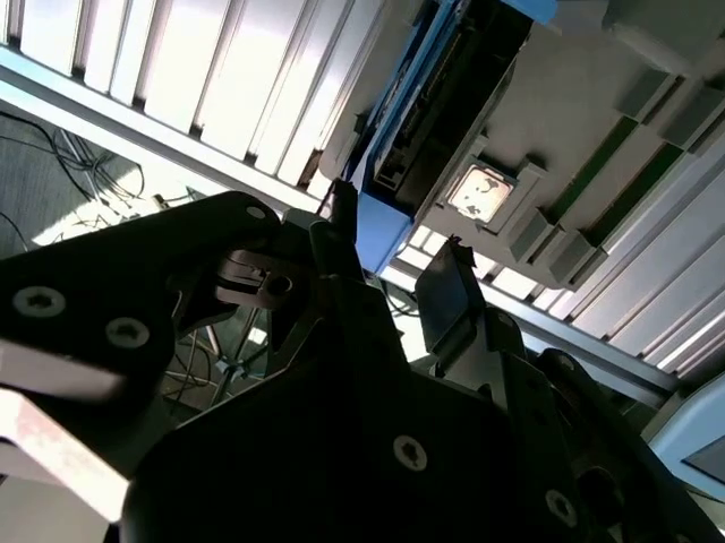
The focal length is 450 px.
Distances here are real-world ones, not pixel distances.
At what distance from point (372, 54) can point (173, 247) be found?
0.22m

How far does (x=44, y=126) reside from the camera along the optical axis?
1112mm

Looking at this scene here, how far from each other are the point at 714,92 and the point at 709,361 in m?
0.24

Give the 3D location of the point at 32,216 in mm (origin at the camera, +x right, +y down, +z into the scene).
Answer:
(-923, -149, 1244)

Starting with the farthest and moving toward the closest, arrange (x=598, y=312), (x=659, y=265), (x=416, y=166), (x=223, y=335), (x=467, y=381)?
(x=223, y=335), (x=598, y=312), (x=659, y=265), (x=416, y=166), (x=467, y=381)

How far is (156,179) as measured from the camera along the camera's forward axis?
3.873 ft

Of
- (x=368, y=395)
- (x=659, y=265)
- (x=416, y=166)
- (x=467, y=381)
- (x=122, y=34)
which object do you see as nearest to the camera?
(x=368, y=395)

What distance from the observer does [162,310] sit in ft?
0.24

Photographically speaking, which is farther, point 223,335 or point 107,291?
point 223,335

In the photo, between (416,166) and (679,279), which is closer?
(416,166)

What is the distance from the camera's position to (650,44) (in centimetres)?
13.5

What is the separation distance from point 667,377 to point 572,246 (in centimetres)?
18.4

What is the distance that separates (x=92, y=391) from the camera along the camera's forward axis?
6.2 cm

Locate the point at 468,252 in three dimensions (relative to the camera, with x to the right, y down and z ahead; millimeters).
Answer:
(36, -6, 148)

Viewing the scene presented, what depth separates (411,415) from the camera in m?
0.07

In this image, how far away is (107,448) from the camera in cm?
6.0

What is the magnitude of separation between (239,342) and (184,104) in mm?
933

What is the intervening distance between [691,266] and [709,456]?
189 mm

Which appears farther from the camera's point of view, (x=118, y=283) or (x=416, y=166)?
(x=416, y=166)

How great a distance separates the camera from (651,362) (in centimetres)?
38.3

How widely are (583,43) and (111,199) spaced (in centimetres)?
125.6

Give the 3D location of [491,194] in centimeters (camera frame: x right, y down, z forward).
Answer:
(8.5, -5.0, 29.3)

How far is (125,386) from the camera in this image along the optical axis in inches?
2.43
